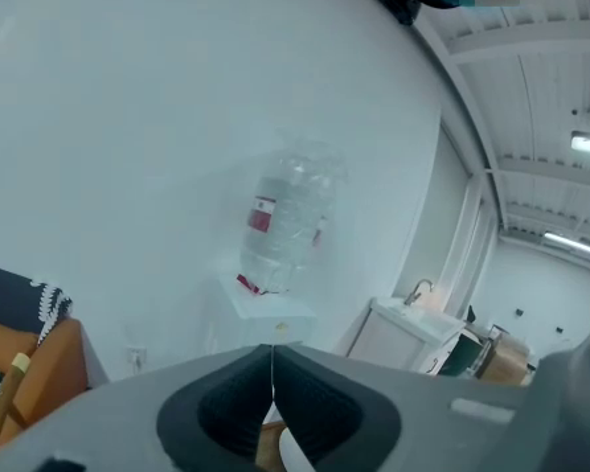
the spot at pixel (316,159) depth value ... 0.61 meters.
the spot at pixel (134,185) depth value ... 0.54 meters.
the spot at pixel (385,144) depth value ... 1.08 meters.
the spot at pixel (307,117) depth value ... 0.80 meters.
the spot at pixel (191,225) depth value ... 0.66 meters.
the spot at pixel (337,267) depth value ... 1.07 meters.
